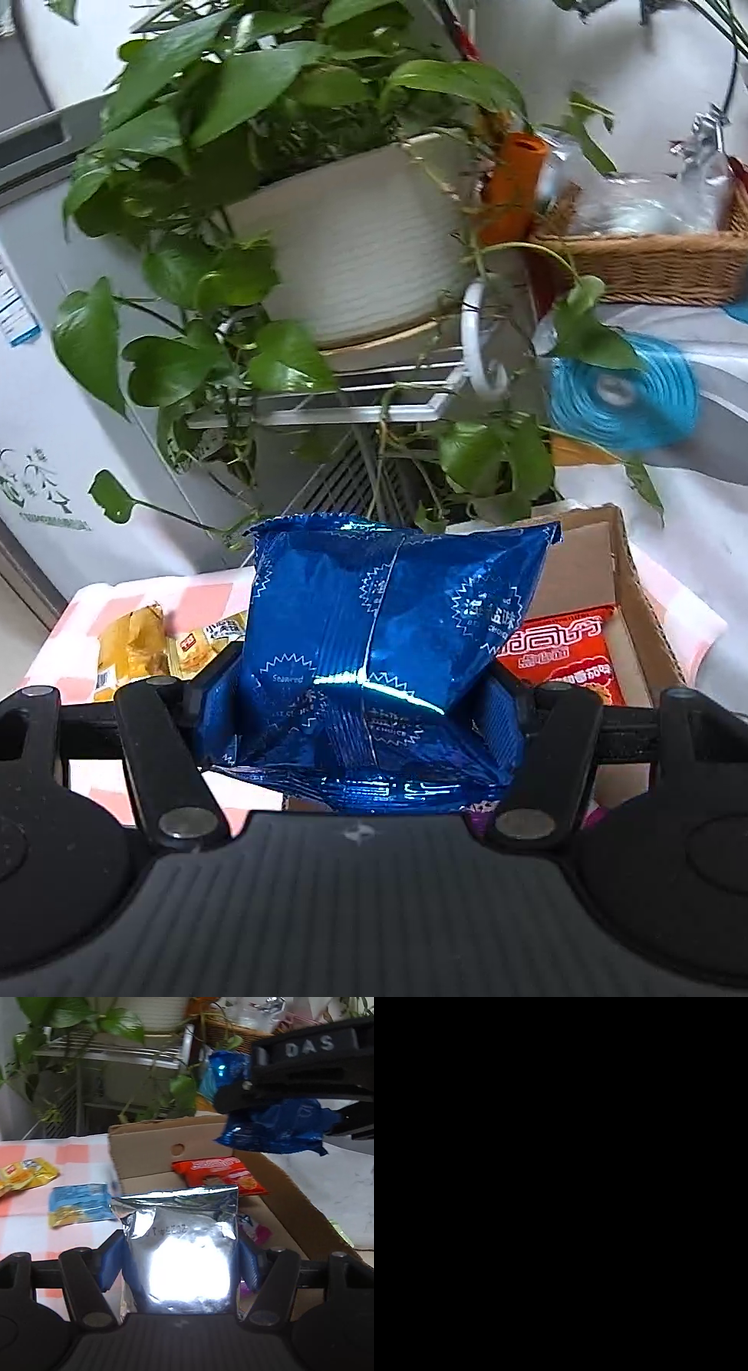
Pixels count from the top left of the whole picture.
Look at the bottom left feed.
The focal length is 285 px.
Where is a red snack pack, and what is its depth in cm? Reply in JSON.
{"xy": [220, 1174], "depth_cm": 35.2}
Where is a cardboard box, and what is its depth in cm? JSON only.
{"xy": [146, 1145], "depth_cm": 36.1}
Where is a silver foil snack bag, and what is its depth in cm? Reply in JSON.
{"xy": [182, 1244], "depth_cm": 12.5}
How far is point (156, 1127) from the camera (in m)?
0.354
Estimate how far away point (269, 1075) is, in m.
0.111
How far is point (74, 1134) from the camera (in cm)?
76.6
